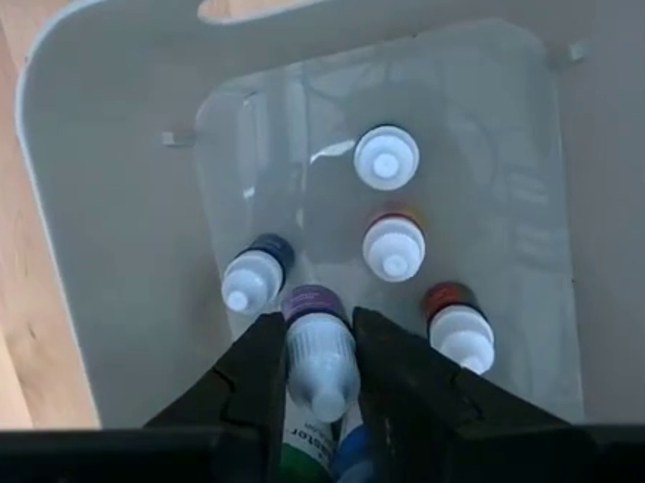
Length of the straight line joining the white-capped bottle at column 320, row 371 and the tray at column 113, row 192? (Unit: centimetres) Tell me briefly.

The distance is about 7.4 cm.

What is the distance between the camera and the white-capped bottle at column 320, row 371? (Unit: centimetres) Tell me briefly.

Looks like 8.8 cm.

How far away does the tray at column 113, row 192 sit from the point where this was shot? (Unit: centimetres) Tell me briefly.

About 12.1 cm.

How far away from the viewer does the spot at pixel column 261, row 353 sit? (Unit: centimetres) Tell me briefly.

About 8.1 cm.

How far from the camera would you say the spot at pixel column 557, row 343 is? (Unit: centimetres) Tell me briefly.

Close to 17.0 cm.

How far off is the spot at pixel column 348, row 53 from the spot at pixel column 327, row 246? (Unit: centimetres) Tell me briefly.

They're about 6.6 cm apart.

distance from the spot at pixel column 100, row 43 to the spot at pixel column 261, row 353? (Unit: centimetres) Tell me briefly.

Estimated: 7.7 cm.

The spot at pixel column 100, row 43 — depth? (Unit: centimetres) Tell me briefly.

Roughly 10.0 cm from the viewpoint.

